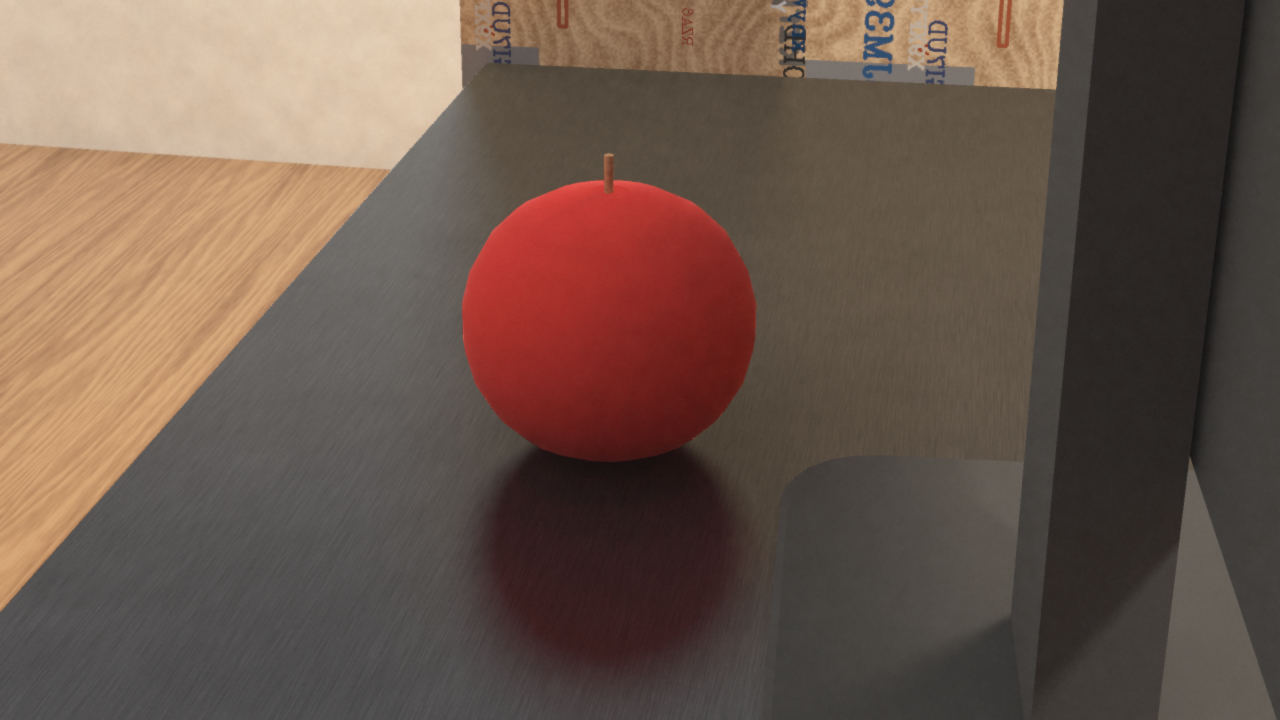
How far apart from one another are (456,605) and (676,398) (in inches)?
3.24

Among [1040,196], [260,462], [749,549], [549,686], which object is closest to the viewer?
[549,686]

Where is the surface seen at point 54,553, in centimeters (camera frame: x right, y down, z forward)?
(-14.6, 4.8, 51.4)

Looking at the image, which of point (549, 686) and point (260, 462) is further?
point (260, 462)

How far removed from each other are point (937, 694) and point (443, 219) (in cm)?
35.8

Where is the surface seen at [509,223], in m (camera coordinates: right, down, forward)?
(-0.035, -0.036, 0.545)

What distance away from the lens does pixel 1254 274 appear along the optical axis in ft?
1.13

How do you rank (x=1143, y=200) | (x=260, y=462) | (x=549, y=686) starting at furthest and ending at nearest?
(x=260, y=462)
(x=549, y=686)
(x=1143, y=200)

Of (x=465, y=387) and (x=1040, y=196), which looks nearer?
(x=465, y=387)

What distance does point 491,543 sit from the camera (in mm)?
520

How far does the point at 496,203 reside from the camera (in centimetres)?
76.3

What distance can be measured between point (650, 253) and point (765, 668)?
4.61 inches

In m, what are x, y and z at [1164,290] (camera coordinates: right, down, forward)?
(0.096, -0.013, 0.377)

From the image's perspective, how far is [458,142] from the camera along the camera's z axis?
2.733 feet

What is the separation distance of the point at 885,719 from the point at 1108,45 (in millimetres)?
150

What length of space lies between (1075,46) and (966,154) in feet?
1.43

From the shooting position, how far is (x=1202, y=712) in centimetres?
43.2

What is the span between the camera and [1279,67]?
332mm

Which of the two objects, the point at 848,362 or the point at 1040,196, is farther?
the point at 1040,196

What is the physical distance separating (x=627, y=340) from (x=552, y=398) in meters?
0.03

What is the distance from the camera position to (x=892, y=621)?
46.6 cm

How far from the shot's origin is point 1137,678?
40.9 cm

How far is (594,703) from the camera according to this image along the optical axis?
1.484 feet
